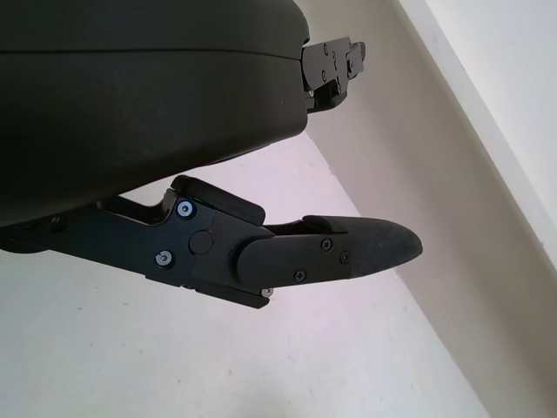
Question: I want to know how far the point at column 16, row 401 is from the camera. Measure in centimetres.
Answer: Roughly 13.9 cm.

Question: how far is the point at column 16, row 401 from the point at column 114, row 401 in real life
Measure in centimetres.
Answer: About 4.1 cm.

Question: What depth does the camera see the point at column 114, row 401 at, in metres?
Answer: Maybe 0.166 m.

